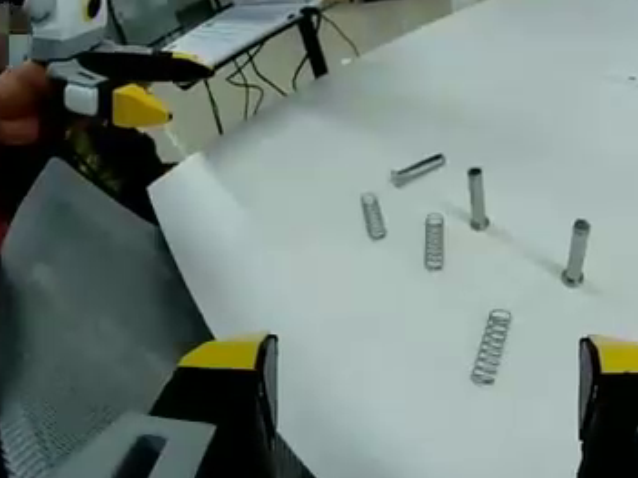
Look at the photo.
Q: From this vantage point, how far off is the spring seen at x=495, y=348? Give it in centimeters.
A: Around 22.8cm.
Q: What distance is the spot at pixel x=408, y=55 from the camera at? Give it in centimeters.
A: Around 62.9cm.
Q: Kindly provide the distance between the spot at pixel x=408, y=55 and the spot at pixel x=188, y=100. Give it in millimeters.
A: Around 3192mm.
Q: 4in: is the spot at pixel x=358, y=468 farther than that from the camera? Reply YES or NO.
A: YES.
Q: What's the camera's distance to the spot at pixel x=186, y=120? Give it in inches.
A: Around 115.7in.
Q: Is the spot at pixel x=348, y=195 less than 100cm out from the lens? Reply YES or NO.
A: YES.
